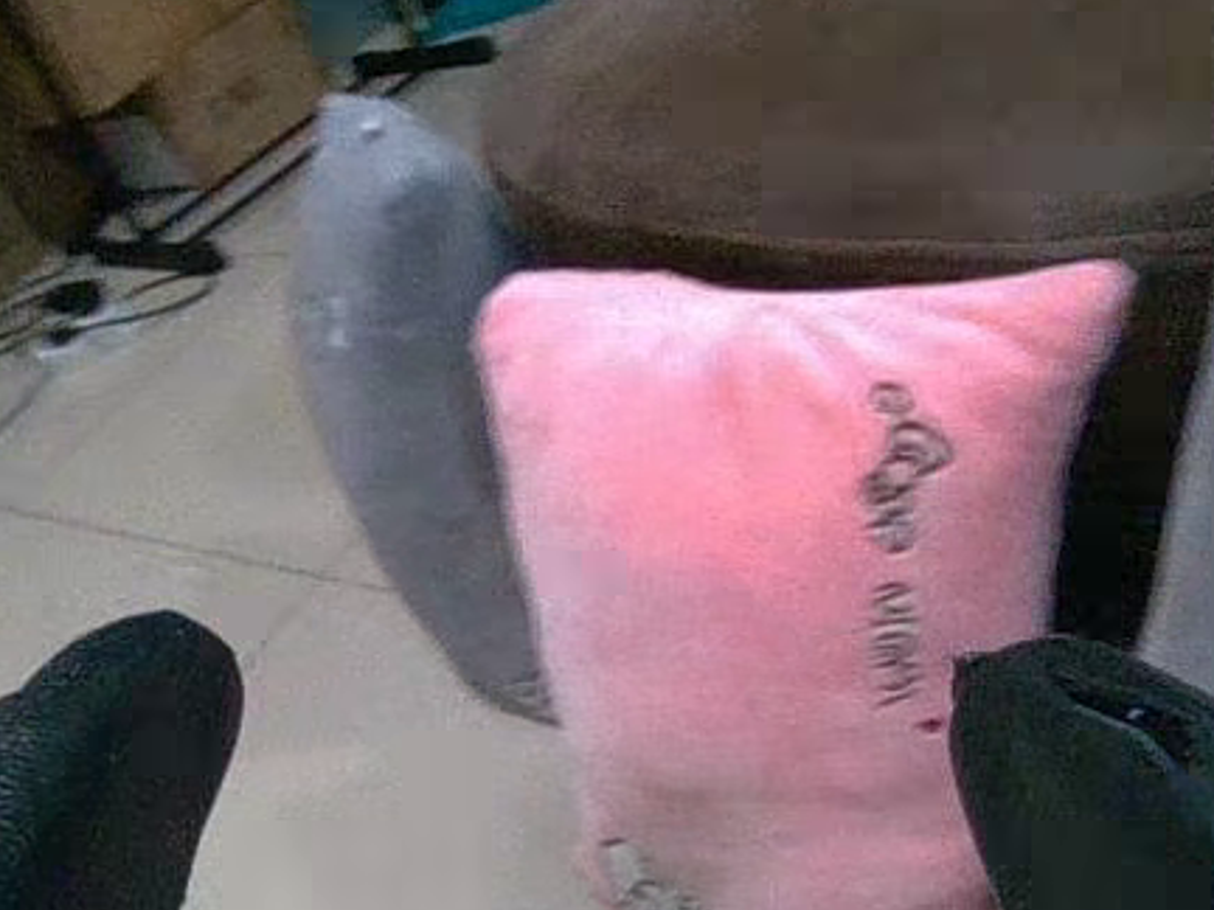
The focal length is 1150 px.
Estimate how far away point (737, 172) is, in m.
0.496
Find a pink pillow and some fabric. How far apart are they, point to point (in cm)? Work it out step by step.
Pink pillow: at (788, 495), depth ≈ 43.7 cm
Fabric: at (408, 242), depth ≈ 60.3 cm
Gap across the image ≈ 21.7 cm
Depth gap = 60.3 - 43.7 = 16.6 cm
Distance = sqrt(gap across the image^2 + depth gap^2) = sqrt(21.7^2 + 16.6^2) = 27.3 cm
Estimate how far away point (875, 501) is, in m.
0.422
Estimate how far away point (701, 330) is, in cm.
45.6
